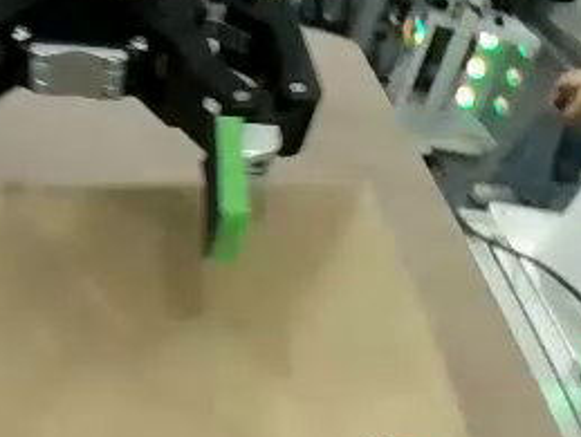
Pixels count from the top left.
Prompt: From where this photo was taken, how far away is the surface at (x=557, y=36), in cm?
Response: 326.9 centimetres

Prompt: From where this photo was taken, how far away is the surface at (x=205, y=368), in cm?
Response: 23.8 centimetres

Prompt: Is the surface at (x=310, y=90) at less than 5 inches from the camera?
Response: no

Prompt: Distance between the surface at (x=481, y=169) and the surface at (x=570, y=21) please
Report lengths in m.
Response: 1.178 metres

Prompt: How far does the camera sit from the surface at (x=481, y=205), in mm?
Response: 930 millimetres

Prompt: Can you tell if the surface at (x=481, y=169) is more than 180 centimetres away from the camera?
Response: yes

